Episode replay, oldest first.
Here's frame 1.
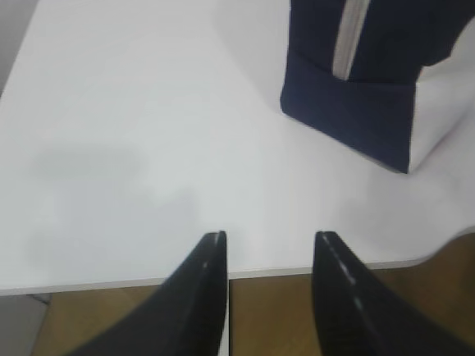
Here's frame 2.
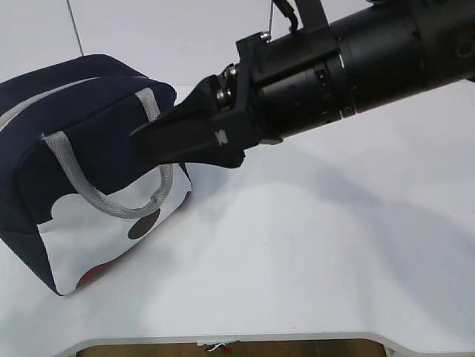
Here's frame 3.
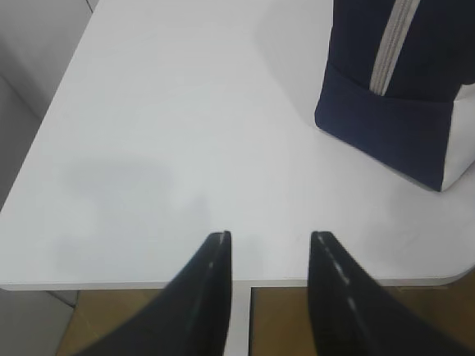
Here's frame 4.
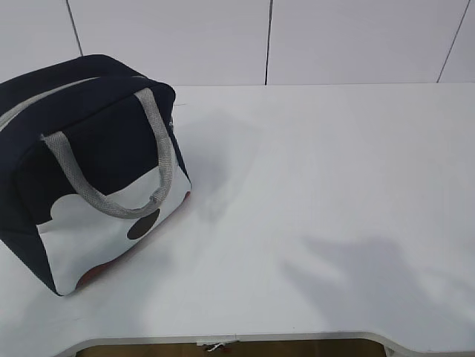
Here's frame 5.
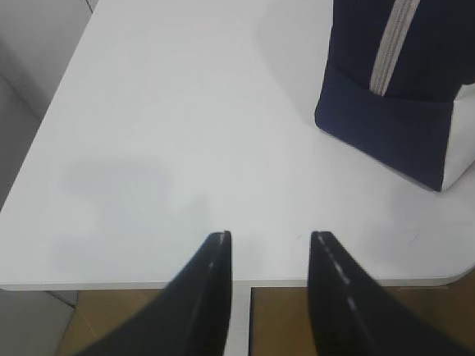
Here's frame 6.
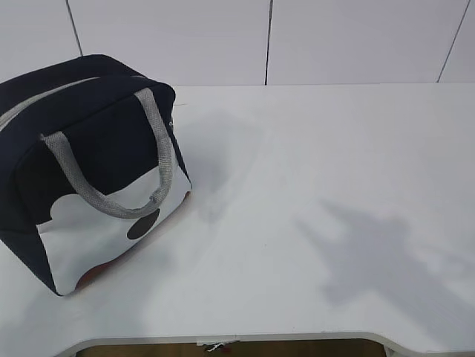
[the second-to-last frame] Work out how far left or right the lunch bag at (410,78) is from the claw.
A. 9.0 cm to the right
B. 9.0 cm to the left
A
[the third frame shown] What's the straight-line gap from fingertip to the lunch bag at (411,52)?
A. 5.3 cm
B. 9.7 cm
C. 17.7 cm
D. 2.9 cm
C
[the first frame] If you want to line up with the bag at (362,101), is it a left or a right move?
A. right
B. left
A
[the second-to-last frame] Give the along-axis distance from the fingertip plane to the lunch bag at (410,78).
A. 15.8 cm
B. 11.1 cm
A
